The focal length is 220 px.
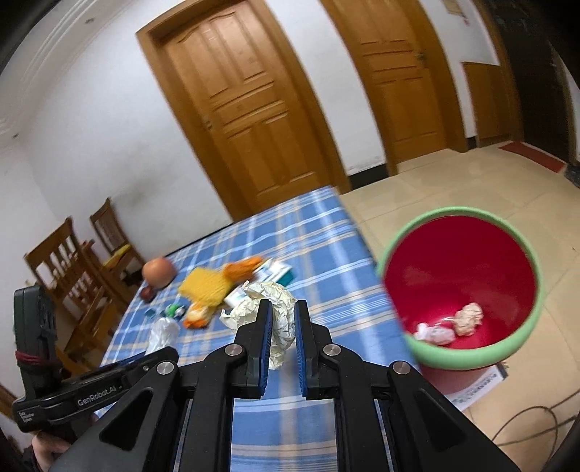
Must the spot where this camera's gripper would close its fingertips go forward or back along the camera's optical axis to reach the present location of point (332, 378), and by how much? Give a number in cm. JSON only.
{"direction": "back", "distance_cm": 6.2}

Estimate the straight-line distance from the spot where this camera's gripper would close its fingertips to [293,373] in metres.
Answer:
0.10

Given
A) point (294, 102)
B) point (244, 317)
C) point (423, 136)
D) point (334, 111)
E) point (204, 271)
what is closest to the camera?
point (244, 317)

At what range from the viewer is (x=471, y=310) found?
311 mm

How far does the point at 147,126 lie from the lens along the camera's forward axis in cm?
127.2

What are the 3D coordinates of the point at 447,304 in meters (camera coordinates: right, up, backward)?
(0.334, -0.116, -0.364)

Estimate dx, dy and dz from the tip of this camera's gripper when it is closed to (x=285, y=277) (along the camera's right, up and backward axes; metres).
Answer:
(0.000, -0.001, -0.160)

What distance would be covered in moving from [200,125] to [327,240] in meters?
1.68

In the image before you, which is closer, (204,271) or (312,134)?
(204,271)

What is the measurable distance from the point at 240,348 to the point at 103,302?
140.2 cm

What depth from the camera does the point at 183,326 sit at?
310mm

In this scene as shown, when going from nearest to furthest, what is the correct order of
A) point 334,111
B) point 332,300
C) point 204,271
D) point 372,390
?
point 372,390 < point 332,300 < point 204,271 < point 334,111

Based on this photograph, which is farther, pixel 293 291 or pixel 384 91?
pixel 384 91

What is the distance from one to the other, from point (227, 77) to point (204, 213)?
3.735 feet

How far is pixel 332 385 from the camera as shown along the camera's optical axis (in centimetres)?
6.4

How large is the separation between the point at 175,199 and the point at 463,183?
2195 millimetres

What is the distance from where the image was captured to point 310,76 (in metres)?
1.19

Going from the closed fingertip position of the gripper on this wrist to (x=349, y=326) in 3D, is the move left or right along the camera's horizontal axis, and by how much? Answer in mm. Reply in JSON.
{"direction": "right", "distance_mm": 63}

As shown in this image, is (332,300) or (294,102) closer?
(332,300)

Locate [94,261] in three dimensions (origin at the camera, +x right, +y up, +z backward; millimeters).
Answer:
(-1249, -83, -1074)

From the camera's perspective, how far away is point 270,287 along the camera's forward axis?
13.2 cm

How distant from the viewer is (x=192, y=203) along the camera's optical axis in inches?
65.67

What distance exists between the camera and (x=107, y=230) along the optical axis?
160.3 centimetres

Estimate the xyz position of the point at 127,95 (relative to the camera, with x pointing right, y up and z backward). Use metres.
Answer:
(-1.220, 1.179, -1.090)

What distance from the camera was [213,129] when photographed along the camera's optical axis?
1574mm

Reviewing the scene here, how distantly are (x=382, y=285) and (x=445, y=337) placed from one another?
0.850 feet

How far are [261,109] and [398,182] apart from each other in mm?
1200
